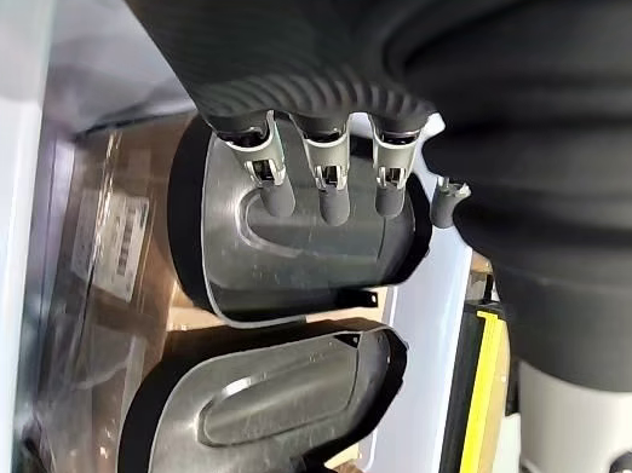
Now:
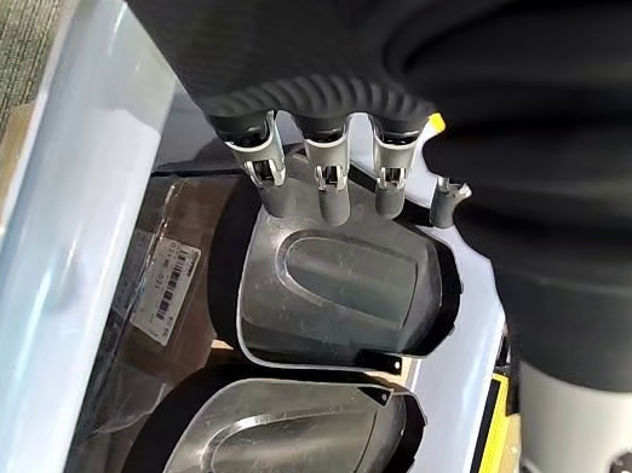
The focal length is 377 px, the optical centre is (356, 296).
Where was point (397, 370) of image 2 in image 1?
[374, 303]
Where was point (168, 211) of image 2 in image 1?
[112, 164]
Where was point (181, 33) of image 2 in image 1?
on the gripper
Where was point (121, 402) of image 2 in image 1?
[97, 360]
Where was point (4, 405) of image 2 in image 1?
out of view
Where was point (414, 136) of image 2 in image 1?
on the gripper
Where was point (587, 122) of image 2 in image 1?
on the gripper
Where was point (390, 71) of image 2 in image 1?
on the gripper
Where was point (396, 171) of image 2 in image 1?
on the gripper
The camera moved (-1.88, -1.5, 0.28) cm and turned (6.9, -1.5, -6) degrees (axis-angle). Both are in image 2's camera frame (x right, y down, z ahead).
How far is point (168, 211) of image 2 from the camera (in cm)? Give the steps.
Match in image 1: (112, 164)
Lens distortion: small
With the camera's turn undone = (112, 164) rotated by (-6.9, 1.5, 6) degrees = (146, 192)
Parallax in x = 146 - 168 = -22 px
Pixels from centre = 146 - 356 = -210 px
Depth = (focal length × move right - pixels from centre × move ahead) / parallax = (377 × (-1.88) - (-210) × 0.28) / (-22) = (-708.76 - (-58.8)) / (-22) = -649.96 / (-22) = 29.5 cm
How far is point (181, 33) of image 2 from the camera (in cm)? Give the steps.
Match in image 1: it moves with the camera, so can't triangulate
Estimated depth ≈ 7.1 cm
